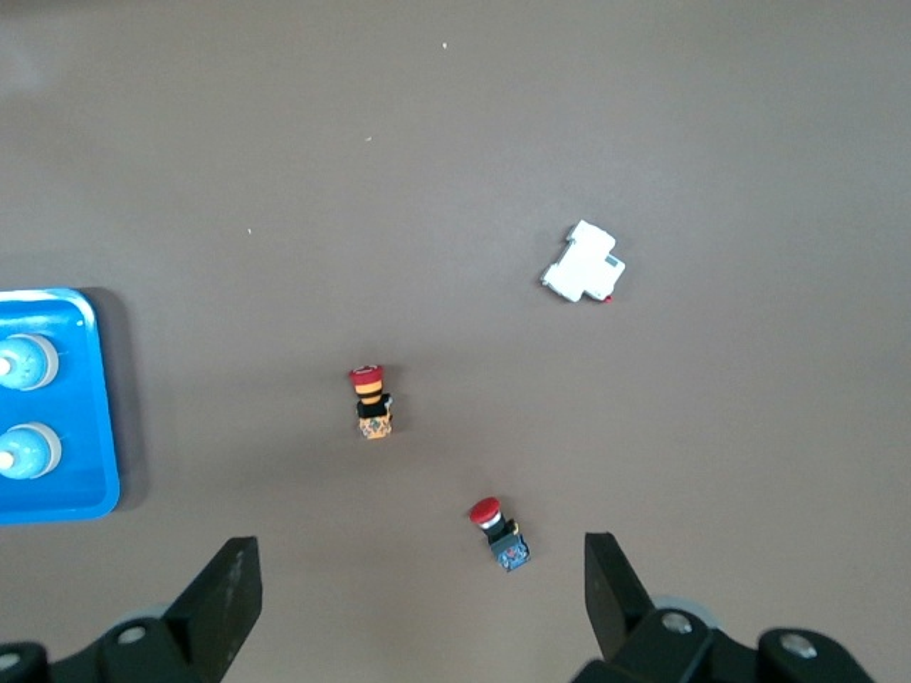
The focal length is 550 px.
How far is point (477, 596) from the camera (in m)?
0.658
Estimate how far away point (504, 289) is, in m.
0.616
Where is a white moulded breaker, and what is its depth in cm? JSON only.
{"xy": [587, 269], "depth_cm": 57.8}
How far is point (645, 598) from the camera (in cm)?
11.5
